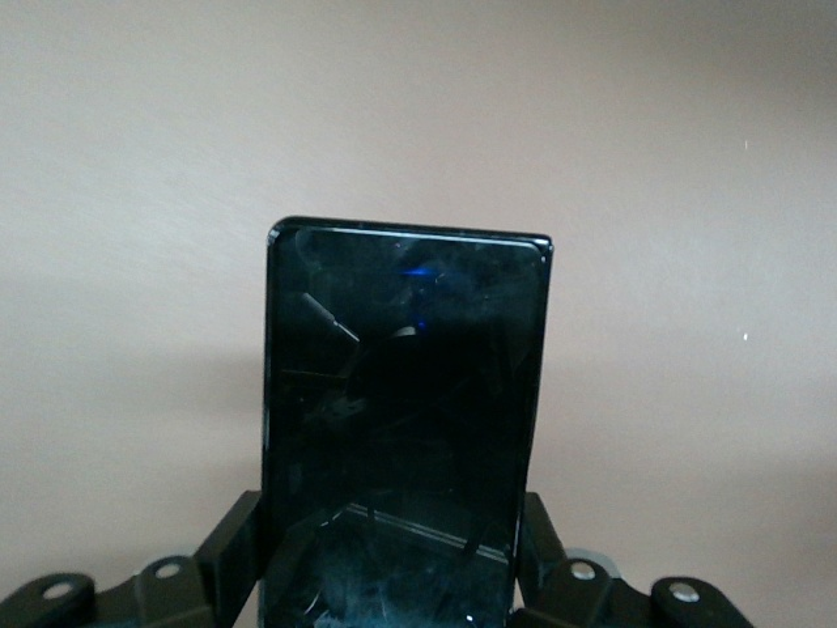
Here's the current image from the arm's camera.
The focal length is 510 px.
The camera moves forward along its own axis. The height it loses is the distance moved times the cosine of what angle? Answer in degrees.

about 14°

